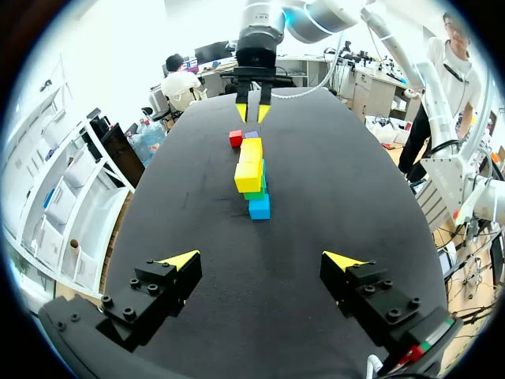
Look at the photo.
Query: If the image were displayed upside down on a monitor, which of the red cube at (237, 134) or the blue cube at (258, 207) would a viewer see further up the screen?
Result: the blue cube
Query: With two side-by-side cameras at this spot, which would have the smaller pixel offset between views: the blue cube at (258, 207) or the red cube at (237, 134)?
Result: the red cube
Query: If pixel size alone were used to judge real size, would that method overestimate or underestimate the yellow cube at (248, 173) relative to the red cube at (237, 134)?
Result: overestimate
